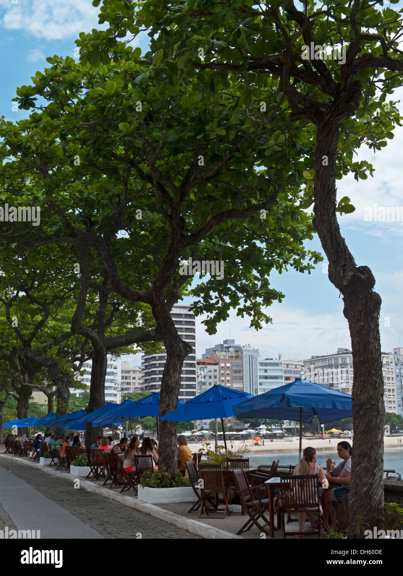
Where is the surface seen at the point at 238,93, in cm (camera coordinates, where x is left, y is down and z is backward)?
(-75, -401, -1170)

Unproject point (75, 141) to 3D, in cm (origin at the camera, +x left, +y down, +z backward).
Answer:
(280, -325, -1267)

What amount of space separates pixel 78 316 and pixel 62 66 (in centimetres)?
902

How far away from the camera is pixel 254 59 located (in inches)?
336

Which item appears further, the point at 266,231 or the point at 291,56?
the point at 266,231

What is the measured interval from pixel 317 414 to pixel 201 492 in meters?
3.66

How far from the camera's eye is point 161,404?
14.6 metres

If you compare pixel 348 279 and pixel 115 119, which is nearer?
pixel 348 279

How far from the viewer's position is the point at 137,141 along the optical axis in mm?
10539

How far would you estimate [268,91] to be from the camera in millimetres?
9938

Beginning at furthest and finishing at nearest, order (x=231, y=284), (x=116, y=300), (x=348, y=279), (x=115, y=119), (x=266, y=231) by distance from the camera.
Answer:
(x=116, y=300), (x=231, y=284), (x=266, y=231), (x=115, y=119), (x=348, y=279)

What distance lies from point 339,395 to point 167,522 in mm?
4161

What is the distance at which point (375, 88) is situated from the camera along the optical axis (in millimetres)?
9180

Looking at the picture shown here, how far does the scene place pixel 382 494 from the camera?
7289 mm

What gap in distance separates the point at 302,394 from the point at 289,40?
6540mm

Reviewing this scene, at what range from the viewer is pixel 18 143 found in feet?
41.1

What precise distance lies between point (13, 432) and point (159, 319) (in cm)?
6297

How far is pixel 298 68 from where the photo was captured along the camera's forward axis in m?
8.51

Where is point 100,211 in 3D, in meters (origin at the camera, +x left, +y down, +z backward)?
(2.88, -2.16, -16.17)

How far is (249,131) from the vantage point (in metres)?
10.7

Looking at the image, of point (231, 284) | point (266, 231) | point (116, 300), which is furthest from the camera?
point (116, 300)

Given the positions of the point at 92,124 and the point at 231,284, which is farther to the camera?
the point at 231,284

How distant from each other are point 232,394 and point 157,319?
107 inches
